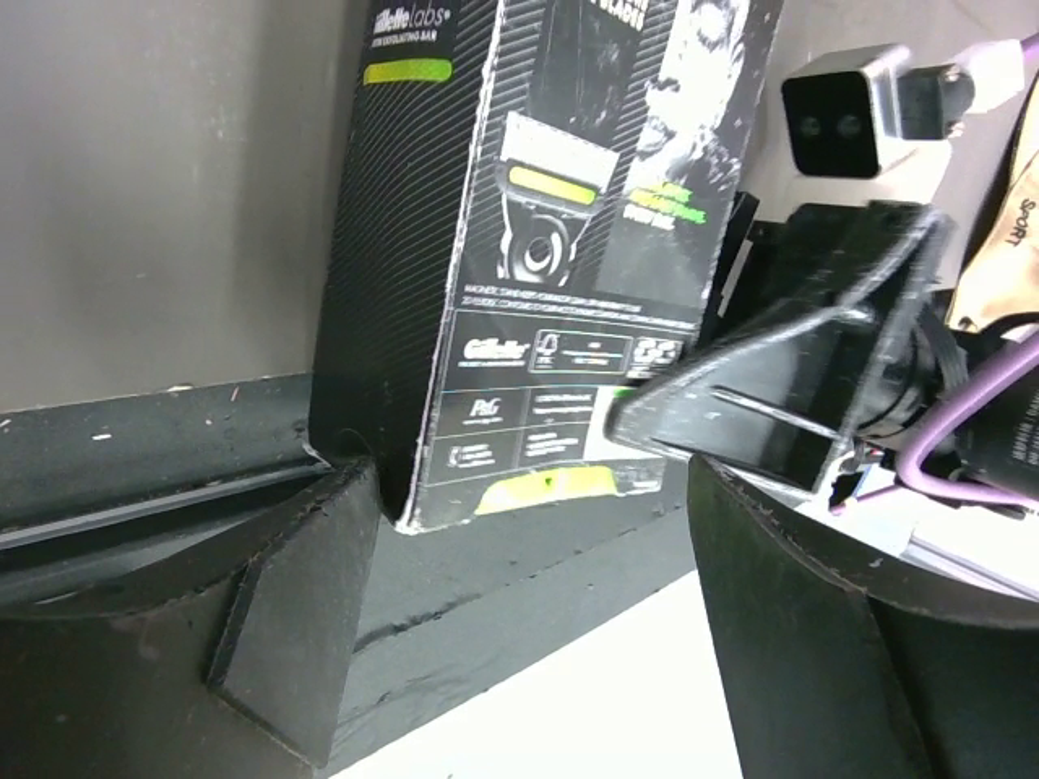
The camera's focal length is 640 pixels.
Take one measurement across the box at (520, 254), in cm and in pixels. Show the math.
Physical size ≈ 10.8 cm
Opposite edges: (337, 224), (710, 285)
Size in pixels = √((710 - 337)² + (285 - 224)²) = 378 px
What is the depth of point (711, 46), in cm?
15.9
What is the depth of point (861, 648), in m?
0.068
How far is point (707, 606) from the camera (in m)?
0.130
